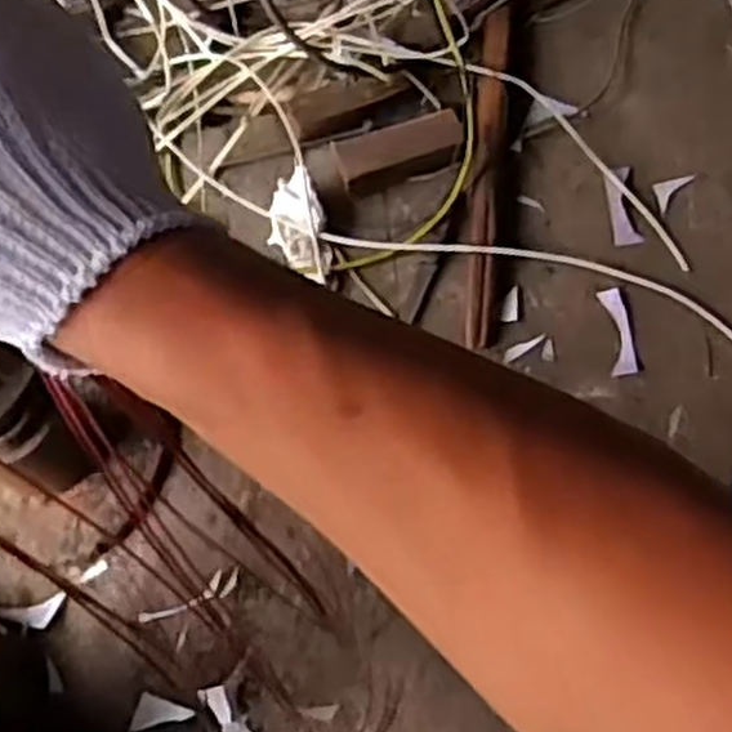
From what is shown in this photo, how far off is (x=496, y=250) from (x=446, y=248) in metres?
0.049

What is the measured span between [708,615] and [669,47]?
37.84 inches

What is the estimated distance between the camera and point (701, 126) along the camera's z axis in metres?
1.051

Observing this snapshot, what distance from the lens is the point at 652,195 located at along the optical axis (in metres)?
1.009

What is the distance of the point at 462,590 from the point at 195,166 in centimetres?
82.2

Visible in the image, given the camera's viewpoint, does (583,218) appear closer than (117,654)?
No

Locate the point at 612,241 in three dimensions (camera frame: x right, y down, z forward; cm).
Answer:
(24.9, -12.5, 98.8)

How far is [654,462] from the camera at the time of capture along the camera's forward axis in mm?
264

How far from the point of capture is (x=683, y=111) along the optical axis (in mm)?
1060

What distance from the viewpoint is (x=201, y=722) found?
86.8 centimetres

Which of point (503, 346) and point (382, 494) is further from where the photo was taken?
point (503, 346)

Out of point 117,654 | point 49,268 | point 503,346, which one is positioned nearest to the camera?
point 49,268

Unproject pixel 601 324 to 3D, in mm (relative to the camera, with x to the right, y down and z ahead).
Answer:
(229, -41, 960)

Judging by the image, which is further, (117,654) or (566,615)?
(117,654)

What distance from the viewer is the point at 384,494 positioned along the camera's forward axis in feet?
0.833

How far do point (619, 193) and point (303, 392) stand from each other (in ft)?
2.659

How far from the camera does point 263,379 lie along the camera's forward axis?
0.817ft

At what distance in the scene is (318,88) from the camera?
1.030 m

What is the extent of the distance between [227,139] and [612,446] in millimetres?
831

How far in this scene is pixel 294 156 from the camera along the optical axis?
100.7 cm

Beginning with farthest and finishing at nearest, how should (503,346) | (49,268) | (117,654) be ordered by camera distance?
1. (503,346)
2. (117,654)
3. (49,268)

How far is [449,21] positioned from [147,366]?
0.817 m

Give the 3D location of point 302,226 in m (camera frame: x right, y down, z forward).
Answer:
(-0.062, -0.137, 0.977)
